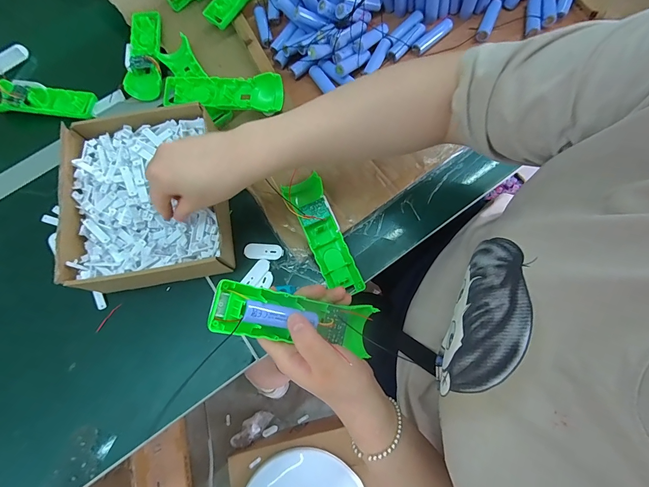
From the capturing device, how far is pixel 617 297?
0.189 meters

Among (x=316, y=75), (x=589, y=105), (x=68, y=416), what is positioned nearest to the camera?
(x=589, y=105)

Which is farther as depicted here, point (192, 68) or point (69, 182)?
point (192, 68)

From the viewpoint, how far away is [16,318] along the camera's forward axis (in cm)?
41.5

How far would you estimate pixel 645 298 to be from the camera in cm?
17.7

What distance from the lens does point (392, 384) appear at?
438 millimetres

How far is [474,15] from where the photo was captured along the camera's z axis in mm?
491

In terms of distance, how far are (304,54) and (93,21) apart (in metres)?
0.578

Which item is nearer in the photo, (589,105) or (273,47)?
(589,105)

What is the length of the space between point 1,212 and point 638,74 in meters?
0.678

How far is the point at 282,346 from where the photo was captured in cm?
29.1

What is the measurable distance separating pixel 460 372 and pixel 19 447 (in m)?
0.486

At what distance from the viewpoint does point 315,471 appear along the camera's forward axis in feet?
3.061

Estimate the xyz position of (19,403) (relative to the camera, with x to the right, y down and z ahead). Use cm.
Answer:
(-35.9, 18.8, 38.5)

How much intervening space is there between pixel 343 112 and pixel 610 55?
0.615 ft

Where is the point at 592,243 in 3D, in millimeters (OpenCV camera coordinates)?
(171, 0, 209)

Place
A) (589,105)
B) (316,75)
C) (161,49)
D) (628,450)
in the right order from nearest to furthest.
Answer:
(628,450)
(589,105)
(316,75)
(161,49)

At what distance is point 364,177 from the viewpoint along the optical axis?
0.442 meters

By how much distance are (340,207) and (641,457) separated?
1.117ft

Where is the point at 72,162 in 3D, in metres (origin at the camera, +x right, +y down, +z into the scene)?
(-0.303, -0.098, 0.395)

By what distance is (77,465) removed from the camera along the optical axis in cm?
36.5

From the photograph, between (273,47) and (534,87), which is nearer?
(534,87)

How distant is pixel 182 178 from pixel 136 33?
375mm
